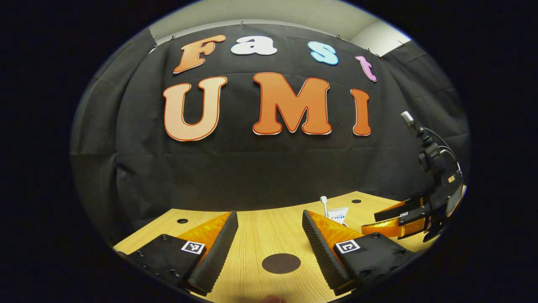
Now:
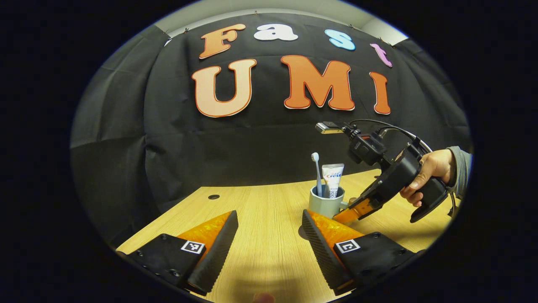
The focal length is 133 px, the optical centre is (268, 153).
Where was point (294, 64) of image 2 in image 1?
[267, 83]
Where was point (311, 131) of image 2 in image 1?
[282, 159]
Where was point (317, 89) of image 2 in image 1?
[289, 112]
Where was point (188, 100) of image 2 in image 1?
[158, 119]
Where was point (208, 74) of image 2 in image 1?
[178, 92]
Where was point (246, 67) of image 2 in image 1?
[216, 86]
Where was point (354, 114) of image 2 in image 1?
[330, 138]
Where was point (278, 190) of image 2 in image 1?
[247, 219]
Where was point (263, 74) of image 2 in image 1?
[233, 94]
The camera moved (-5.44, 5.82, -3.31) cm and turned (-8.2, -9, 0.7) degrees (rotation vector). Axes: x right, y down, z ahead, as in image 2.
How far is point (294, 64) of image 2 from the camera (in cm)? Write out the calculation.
In image 1: (267, 83)
Lens distortion: too large to triangulate
Estimated depth ≈ 49.7 cm
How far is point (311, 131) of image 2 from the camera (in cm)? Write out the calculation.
In image 1: (282, 159)
Lens distortion: small
With the camera's turn undone = (282, 159) rotated by (8.2, 9, -0.7) degrees = (304, 139)
Parallax in y = 139 - 131 = 8 px, too small to triangulate
Estimated depth ≈ 60.7 cm
